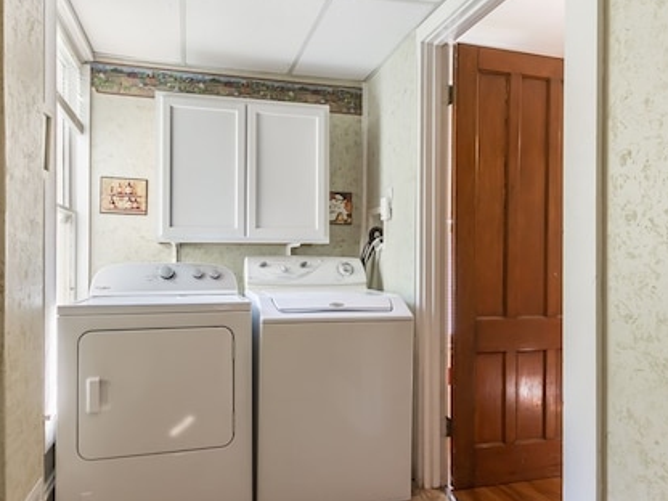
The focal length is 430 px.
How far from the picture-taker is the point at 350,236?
2.92 m

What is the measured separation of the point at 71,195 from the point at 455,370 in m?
2.26

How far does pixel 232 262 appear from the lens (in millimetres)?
2668

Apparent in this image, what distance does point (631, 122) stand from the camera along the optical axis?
1.16 m

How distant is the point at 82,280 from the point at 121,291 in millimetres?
509

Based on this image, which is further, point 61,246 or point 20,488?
point 61,246

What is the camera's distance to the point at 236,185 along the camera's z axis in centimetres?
243

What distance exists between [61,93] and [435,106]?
1840 mm

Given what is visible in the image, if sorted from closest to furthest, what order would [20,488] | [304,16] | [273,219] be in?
[20,488] < [304,16] < [273,219]

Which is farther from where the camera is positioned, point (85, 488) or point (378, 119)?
point (378, 119)

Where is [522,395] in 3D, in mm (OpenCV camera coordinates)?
(954, 745, 2296)

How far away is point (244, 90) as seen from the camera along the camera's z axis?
2.72m

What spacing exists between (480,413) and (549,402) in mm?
424

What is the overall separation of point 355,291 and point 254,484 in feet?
3.62

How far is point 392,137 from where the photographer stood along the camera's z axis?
8.24 feet

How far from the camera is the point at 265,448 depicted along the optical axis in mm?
1859

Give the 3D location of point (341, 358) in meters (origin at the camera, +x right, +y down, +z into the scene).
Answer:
(0.02, 0.49, 1.95)

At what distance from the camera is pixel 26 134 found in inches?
42.3

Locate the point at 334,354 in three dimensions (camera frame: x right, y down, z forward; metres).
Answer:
(-0.01, 0.46, 1.94)

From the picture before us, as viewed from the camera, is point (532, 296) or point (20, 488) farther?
point (532, 296)

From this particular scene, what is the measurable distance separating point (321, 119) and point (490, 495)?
2.17 meters

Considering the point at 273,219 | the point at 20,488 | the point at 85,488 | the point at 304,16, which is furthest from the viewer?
the point at 273,219

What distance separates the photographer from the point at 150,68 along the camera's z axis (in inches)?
100
